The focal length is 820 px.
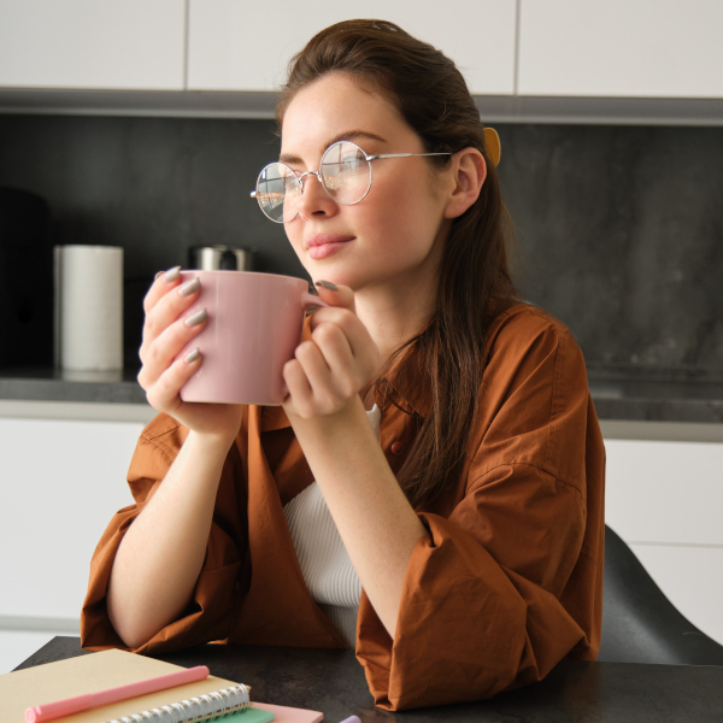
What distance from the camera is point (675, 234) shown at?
2395mm

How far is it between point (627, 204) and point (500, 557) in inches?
76.9

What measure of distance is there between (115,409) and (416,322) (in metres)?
1.13

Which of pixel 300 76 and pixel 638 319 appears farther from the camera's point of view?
pixel 638 319

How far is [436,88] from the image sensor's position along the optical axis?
97 centimetres

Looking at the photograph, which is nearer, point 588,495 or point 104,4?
point 588,495

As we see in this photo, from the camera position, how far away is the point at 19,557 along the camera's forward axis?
192cm

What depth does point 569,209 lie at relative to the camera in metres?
2.43

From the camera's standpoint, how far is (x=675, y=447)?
1.79m

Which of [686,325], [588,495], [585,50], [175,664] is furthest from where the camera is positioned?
[686,325]

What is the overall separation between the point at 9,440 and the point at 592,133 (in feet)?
5.91

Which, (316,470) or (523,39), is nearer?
(316,470)

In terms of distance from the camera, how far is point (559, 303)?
96.5 inches

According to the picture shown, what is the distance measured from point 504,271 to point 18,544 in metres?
1.41

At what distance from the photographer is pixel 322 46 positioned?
97 cm

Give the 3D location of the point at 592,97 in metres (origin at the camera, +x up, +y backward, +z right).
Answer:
(0.67, -2.05, 0.58)

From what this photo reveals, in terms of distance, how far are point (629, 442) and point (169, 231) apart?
4.98 feet

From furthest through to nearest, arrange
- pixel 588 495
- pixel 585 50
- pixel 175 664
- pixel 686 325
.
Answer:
pixel 686 325
pixel 585 50
pixel 588 495
pixel 175 664

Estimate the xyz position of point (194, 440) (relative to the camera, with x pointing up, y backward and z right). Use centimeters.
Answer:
(-7, -73, -15)

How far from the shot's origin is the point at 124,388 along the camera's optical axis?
6.21ft

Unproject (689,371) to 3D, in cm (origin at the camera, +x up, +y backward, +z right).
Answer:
(-3, -240, 97)

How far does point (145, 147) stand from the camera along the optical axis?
2.54 metres

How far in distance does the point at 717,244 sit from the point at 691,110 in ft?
1.37
